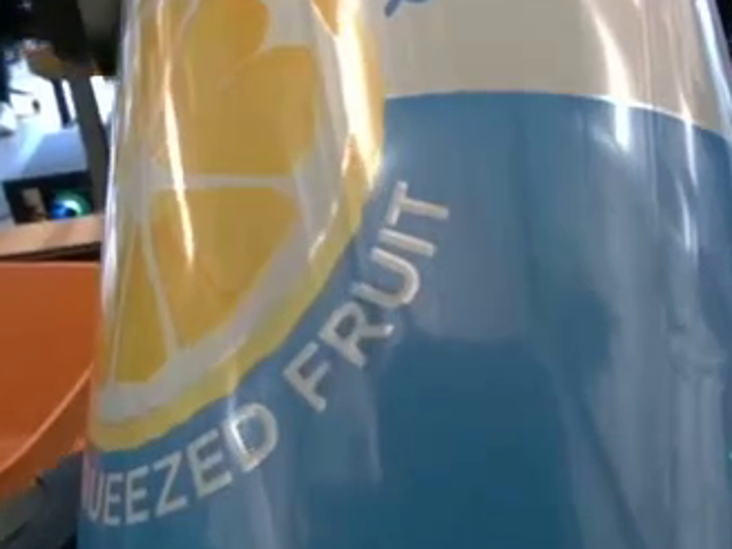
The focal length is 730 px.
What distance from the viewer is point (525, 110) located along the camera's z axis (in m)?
0.062

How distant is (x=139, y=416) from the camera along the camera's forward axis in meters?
0.061

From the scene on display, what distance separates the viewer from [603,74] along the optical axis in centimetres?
6.4

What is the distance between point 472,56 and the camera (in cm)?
6.3

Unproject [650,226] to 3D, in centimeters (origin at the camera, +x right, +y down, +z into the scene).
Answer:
(2.4, -0.4, 6.1)

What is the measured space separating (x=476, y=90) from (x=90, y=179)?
2376 mm

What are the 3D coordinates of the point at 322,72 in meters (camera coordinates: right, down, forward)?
(-0.004, -0.018, 0.064)

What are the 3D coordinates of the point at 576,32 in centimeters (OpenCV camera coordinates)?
(1.9, -2.1, 6.5)

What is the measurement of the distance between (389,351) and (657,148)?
0.099 ft

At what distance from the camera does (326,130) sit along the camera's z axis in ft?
0.206

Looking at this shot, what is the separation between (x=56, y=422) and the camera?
0.298 metres

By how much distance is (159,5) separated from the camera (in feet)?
0.240

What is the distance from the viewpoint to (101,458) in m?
0.064

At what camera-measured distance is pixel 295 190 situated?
6.2 cm

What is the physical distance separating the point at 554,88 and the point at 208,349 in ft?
0.121

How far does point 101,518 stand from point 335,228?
0.032 m

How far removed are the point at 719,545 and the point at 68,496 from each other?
59mm
